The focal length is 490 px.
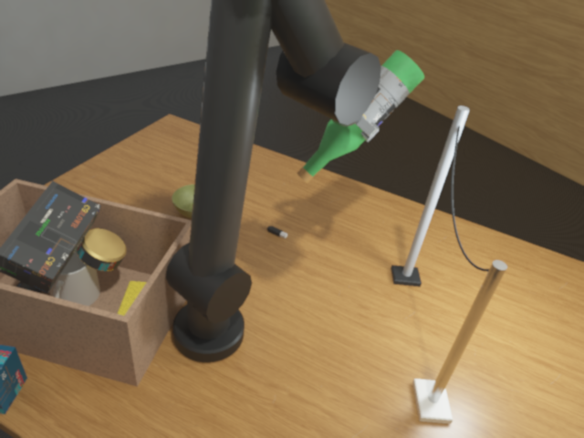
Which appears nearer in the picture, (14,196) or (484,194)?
(14,196)

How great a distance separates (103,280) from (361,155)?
2057mm

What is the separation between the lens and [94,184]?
128.6cm

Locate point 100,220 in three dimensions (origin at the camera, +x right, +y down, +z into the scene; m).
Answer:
(-0.384, 0.003, 0.990)

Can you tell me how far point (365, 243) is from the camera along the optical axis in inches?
47.77

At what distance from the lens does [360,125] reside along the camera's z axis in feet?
2.834

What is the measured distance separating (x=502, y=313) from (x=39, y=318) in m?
0.909

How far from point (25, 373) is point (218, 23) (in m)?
0.656

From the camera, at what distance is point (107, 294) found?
99.9 cm

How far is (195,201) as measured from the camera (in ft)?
2.453

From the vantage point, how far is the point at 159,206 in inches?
48.91

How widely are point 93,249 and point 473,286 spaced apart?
0.818m

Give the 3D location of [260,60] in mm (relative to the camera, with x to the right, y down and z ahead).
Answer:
(-40, -203, 632)

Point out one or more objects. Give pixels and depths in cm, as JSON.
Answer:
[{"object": "bottle", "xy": [385, 100], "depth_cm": 92.7}, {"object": "box", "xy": [47, 237], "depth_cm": 81.8}, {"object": "can", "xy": [101, 250], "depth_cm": 91.7}]

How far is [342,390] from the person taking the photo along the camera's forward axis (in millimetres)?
885

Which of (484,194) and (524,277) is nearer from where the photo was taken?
(524,277)

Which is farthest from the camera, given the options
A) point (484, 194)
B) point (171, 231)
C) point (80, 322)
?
point (484, 194)

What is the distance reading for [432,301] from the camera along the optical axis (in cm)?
108.1
